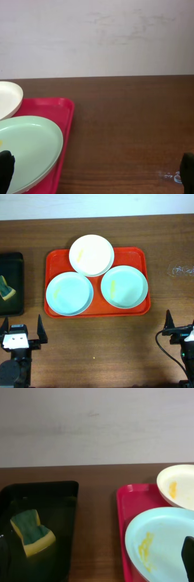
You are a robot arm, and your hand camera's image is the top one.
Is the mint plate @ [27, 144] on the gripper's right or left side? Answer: Left.
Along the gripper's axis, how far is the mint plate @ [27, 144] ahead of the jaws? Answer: Approx. 19.5cm.
